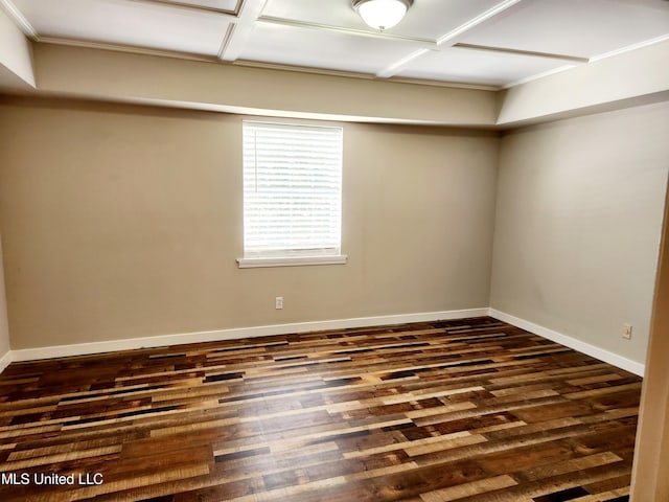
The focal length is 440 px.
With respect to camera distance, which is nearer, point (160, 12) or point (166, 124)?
point (160, 12)

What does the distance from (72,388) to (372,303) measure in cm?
284

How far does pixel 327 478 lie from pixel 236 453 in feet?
1.77

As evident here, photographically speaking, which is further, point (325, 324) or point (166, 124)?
point (325, 324)

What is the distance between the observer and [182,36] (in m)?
2.99

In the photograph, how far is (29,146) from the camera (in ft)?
11.4

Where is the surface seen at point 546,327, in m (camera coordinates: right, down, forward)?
(2.16, 0.78, 4.44)

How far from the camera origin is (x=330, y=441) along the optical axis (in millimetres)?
2525

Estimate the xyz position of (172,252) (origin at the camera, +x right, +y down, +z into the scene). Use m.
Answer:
(-1.48, 0.01, 3.98)

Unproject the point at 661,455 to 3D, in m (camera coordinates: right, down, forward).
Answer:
(0.71, 0.44, 0.94)

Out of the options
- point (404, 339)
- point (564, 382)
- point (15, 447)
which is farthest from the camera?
point (404, 339)

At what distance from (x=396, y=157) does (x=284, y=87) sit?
4.71 ft

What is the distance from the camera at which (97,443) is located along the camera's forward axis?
247 cm

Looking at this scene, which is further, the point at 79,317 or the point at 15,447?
the point at 79,317

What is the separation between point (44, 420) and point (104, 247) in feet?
5.04

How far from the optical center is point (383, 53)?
3.32m

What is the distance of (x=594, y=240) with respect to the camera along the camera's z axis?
3.87m

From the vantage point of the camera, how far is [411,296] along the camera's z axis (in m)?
4.89

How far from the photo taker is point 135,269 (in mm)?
3883

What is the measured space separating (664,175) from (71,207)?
15.3 ft

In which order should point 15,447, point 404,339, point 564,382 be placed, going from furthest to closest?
1. point 404,339
2. point 564,382
3. point 15,447

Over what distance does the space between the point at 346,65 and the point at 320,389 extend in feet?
8.61

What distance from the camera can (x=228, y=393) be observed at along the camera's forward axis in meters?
3.10
